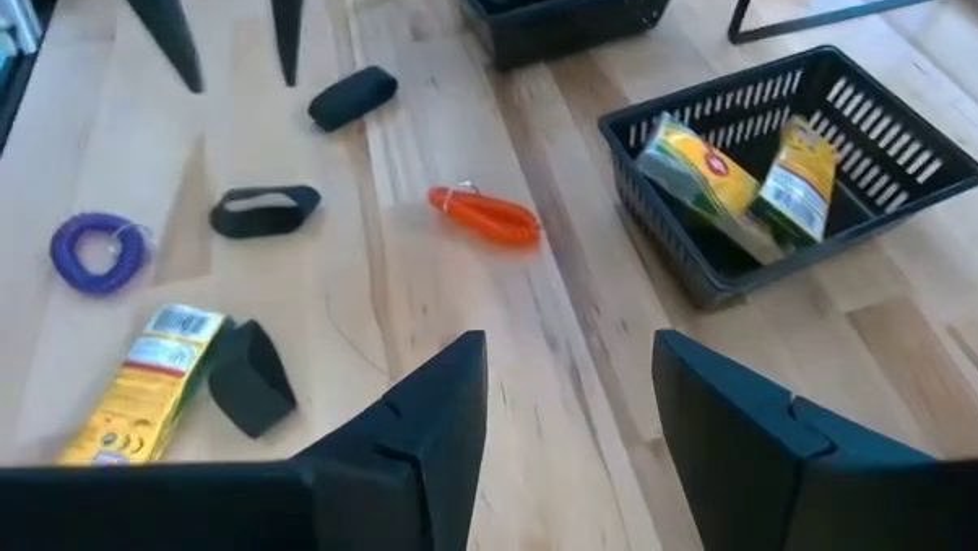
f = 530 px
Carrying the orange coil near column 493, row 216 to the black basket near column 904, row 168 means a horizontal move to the right in the frame.
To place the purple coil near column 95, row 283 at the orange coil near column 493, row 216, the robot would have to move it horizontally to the right in the image.
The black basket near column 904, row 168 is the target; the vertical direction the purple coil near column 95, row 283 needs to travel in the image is up.
